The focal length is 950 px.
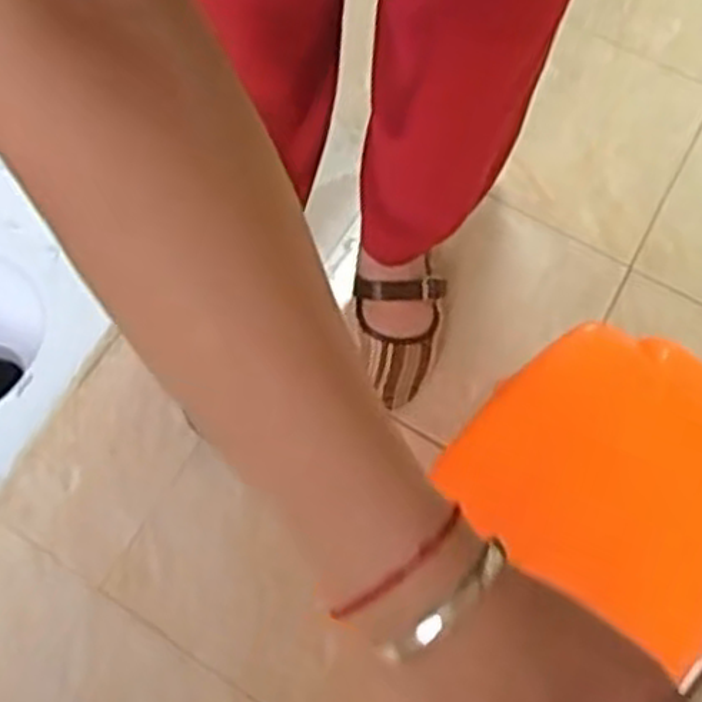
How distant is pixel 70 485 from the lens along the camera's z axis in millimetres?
964

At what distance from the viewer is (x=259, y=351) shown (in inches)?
10.82

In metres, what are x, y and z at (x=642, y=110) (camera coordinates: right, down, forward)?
(0.361, -0.301, 1.175)

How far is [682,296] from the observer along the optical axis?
1079 mm

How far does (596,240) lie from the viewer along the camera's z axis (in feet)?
3.646

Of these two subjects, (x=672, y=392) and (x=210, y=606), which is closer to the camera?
(x=672, y=392)

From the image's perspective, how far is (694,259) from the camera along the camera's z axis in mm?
1096

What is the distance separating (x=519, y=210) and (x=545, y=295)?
0.112 m

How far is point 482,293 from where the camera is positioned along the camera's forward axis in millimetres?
1075

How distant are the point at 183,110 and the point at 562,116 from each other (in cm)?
98.2

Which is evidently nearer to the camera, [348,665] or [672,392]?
[672,392]

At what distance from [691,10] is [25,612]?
1.073 m

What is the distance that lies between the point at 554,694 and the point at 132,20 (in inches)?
8.96

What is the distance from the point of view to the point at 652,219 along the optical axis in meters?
1.119

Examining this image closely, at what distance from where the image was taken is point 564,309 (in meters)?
1.075

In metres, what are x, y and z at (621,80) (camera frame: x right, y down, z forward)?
(0.339, -0.342, 1.185)

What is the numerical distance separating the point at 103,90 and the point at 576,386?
0.598 m

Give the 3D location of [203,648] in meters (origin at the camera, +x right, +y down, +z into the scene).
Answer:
(-0.133, 0.261, 0.891)

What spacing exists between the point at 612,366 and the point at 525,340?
274 mm

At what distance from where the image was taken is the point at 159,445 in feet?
3.201
